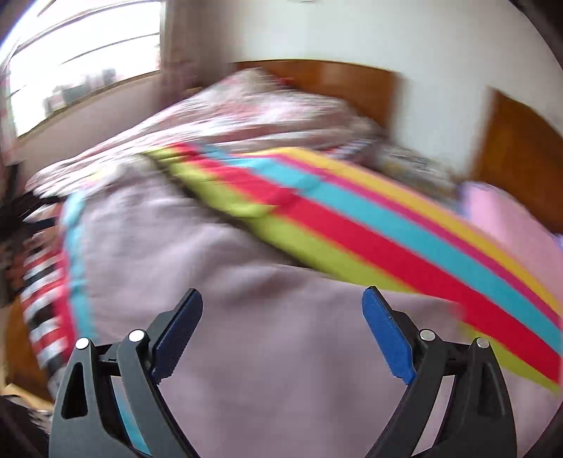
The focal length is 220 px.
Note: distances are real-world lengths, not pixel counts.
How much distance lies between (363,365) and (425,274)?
6.32 inches

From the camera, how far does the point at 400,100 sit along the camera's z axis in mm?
1064

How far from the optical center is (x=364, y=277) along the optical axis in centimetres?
24.2

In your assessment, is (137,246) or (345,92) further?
(345,92)

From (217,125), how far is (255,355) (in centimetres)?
126.1

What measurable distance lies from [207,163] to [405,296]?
1.467 feet

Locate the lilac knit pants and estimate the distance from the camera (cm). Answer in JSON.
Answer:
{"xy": [282, 335], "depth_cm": 17.3}

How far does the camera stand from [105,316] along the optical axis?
0.17 m

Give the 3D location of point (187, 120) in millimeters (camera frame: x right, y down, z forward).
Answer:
(-651, -768, 1253)

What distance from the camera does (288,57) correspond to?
132.8 cm

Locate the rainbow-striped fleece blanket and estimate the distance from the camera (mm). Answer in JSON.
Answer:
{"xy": [405, 247], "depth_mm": 277}

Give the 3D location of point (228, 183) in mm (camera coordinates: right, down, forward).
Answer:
(-98, -90, 382)

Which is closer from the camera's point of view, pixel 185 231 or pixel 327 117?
pixel 185 231

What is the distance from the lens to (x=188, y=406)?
0.12 metres

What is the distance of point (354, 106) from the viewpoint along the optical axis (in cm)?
127.0

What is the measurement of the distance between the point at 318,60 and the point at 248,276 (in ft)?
5.39

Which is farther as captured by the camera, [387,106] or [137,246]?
[387,106]

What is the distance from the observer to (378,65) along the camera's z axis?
3.299 ft

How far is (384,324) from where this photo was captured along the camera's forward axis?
0.08 m
